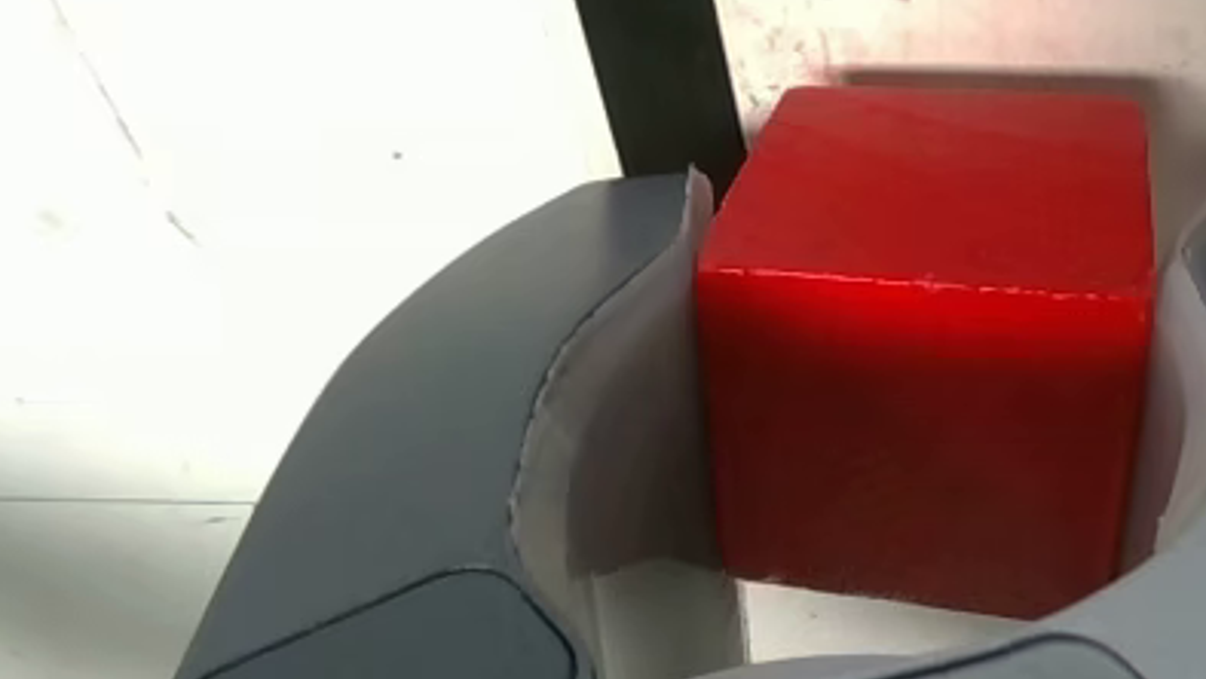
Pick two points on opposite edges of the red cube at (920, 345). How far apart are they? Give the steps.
True size ≈ 6.0 cm
Edge pixels: (899, 598), (944, 80)
Apparent size = √((944 − 899)² + (598 − 80)²) = 520 px
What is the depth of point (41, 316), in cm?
21.1
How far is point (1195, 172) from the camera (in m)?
0.15
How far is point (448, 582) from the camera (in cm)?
7.5
